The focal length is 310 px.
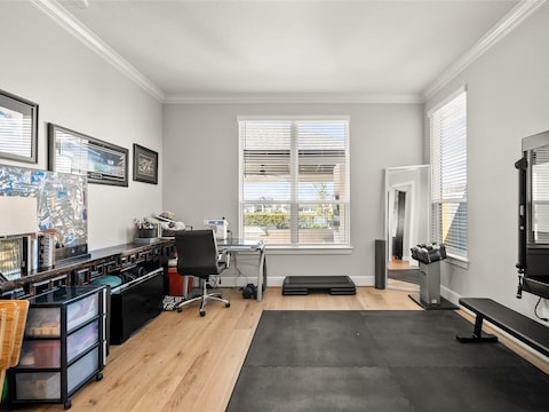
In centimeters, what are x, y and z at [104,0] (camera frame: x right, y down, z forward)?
(-144, -176, 282)

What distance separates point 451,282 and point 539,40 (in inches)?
110

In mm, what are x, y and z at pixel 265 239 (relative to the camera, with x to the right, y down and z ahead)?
(-117, 547, 5056)

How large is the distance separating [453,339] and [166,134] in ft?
15.7

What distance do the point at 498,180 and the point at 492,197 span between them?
0.19 meters

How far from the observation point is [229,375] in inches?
95.3

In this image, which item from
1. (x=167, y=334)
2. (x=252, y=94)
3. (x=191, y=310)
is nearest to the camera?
(x=167, y=334)

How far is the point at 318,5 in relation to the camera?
2.68 m

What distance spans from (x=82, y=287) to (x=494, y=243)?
373 cm

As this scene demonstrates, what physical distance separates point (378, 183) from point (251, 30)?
2.91 m

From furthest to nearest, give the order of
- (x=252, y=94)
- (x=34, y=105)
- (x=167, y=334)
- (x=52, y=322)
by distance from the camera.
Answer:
(x=252, y=94), (x=167, y=334), (x=34, y=105), (x=52, y=322)

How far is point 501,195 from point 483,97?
3.63 feet

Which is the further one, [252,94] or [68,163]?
[252,94]

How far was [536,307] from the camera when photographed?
2374 mm

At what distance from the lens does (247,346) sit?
115 inches

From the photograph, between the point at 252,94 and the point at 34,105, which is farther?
the point at 252,94

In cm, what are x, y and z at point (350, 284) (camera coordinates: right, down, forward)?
(113, 115, 446)

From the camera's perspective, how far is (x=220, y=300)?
13.3 ft

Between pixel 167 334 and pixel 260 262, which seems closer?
pixel 167 334

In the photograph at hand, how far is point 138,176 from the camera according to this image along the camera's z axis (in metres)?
4.39

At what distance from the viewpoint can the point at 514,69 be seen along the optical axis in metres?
2.70

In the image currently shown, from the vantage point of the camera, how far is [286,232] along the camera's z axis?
5035 millimetres

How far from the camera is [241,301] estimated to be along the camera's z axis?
4282mm
